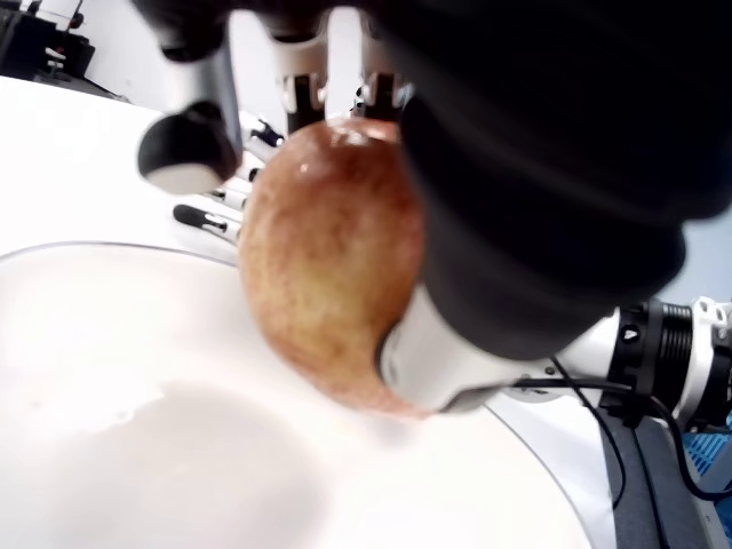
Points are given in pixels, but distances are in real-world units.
### How far are the point at <674, 355> and the point at <562, 379> from each other? Roughly is fine. Don't use digits.
Five centimetres

### What distance is the point at <193, 208> from the camera at? Roughly is fine. Don't use digits.
Twenty-eight centimetres

### Compute the depth of the point at <207, 217> in camera coordinates. Roughly is fine. Don't use digits.
Twenty-eight centimetres

### the point at <674, 355> or the point at <58, 253> nearer to camera
The point at <58, 253>

